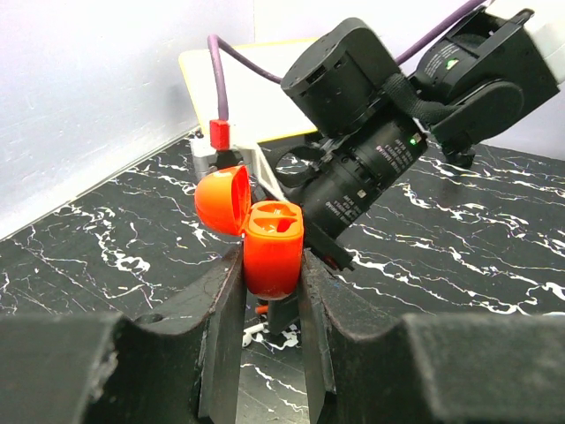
> Is the spot at (115, 56) less than 23 cm away from where the picture was taken? Write 1 for yes and 0 for no.
0
> Is the spot at (177, 213) or is the spot at (253, 92) the farther one from the camera?
spot at (253, 92)
> i need the depth for the spot at (409, 231)
Measure in centimeters. Digits only.
44.2
> distance camera the spot at (154, 344)
Measure in centimeters. Digits only.
4.3
> Can you tell how far the spot at (156, 112) is from the camera, in centimeters? Digits only.
64.1
> Need depth of the spot at (71, 33) from the camera. Measure in centimeters. Digits only.
48.1
> Based on this photo, what's the distance between the spot at (71, 33) and the spot at (409, 231), in centimeters? Digits only.
53.6
